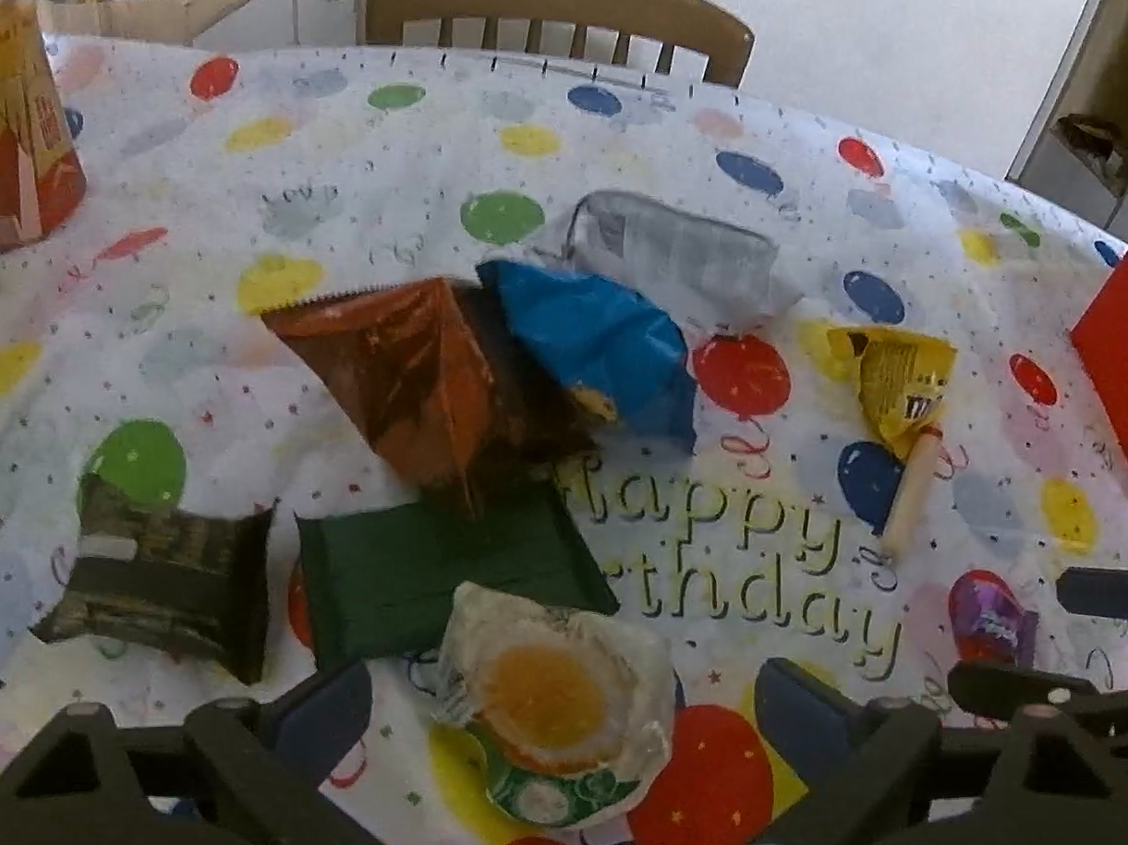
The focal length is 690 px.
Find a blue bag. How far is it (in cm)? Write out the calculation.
Location: (592, 340)
Opposite edges: (477, 267), (694, 398)
Apparent span = sqrt((694 - 477)^2 + (398 - 267)^2) = 253 px
Real span ≈ 8.1 cm
Distance from the camera = focal length * real span / apparent span = 690 * 8.1 / 253 = 22.1 cm
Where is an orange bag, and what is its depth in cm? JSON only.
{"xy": [398, 377], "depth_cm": 19.8}
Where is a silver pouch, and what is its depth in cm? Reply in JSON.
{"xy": [675, 257], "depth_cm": 28.5}
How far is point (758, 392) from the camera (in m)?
0.274
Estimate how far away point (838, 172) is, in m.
0.424
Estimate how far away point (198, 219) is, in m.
0.295
